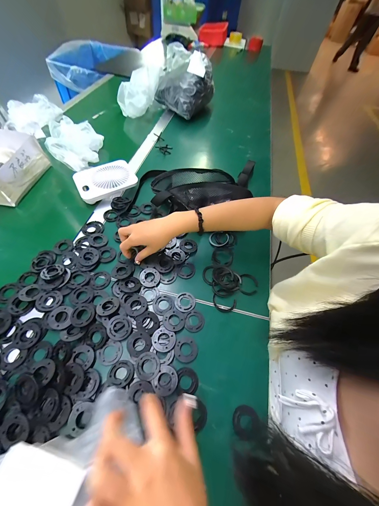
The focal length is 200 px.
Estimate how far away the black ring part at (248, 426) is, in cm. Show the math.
Endpoints: (244, 404), (244, 440)
Physical span ~ 5.8 cm
Apparent span = 440 - 404 = 36 px
Depth = focal length * physical span / apparent span = 200 * 5.8 / 36 = 32.2 cm
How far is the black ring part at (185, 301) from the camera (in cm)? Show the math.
Endpoints: (174, 302), (195, 302)
Physical span ~ 4.6 cm
Apparent span = 195 - 174 = 21 px
Depth = focal length * physical span / apparent span = 200 * 4.6 / 21 = 43.8 cm
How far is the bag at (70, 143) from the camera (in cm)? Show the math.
Endpoints: (46, 138), (99, 151)
Physical span ~ 18.2 cm
Apparent span = sqrt((99 - 46)**2 + (151 - 138)**2) = 55 px
Depth = focal length * physical span / apparent span = 200 * 18.2 / 55 = 66.2 cm
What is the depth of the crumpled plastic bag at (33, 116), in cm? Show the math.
Endpoints: (7, 114), (62, 114)
Physical span ~ 21.1 cm
Apparent span = 62 - 7 = 55 px
Depth = focal length * physical span / apparent span = 200 * 21.1 / 55 = 76.7 cm
